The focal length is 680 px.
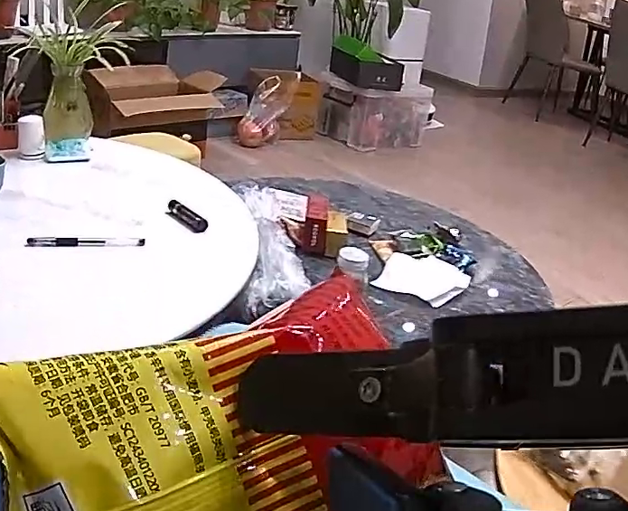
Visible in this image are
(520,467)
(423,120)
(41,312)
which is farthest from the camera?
(423,120)

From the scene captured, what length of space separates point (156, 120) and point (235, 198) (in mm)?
1257

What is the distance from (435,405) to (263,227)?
829mm

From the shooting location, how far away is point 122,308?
67.7 centimetres

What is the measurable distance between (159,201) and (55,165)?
8.49 inches

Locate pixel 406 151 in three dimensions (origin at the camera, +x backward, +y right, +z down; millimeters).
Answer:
(-3000, 420, -461)

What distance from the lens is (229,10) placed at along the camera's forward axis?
263.9cm

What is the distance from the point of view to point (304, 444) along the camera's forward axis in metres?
0.148

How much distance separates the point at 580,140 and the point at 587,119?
61.9cm

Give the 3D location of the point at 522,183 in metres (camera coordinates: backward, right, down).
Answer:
(-3.010, 0.969, -0.333)

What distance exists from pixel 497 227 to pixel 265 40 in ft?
3.996

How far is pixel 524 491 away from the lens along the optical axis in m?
0.533

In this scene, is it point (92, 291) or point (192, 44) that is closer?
point (92, 291)

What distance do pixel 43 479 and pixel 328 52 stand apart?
3084 mm

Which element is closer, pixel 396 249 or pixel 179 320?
pixel 179 320

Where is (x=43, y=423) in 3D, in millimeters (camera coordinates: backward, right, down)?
(-125, -53, 34)

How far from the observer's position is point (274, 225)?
0.955 meters

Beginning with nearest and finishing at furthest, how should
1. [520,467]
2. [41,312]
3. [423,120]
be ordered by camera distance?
[520,467] < [41,312] < [423,120]

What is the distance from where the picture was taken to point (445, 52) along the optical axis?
14.212 feet

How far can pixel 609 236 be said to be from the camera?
8.677 ft

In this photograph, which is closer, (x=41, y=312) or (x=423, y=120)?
(x=41, y=312)

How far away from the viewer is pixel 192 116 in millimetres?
2270

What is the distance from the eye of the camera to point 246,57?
2725 mm
